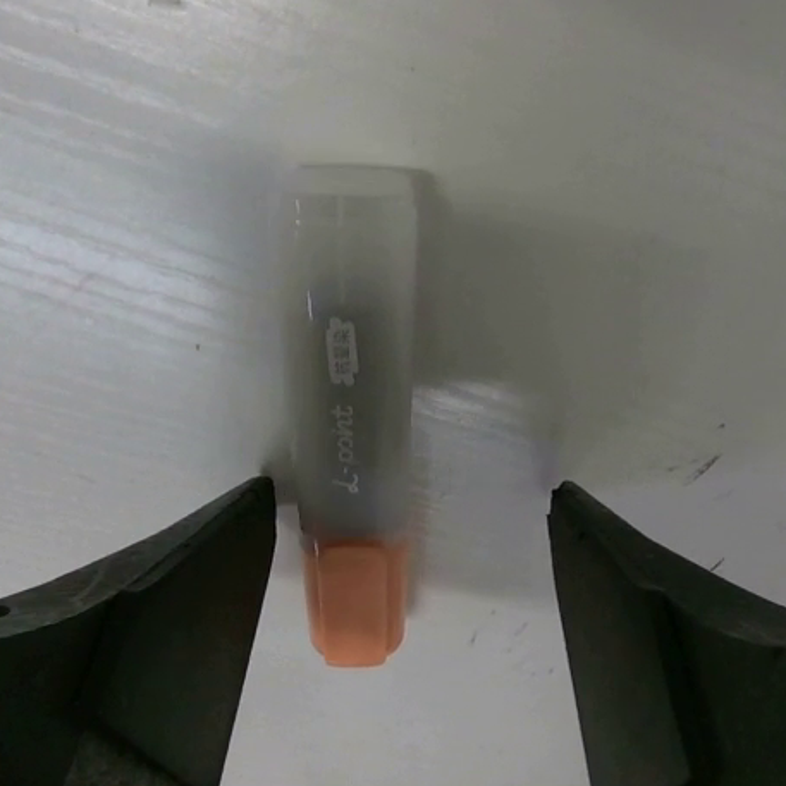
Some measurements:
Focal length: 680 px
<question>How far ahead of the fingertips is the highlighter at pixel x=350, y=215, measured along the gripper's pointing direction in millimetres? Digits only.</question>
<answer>14</answer>
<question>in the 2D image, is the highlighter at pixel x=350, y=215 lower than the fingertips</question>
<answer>no</answer>
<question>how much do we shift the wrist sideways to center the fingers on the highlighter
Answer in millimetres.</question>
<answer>left by 9</answer>
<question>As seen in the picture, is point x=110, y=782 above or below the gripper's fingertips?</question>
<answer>below</answer>
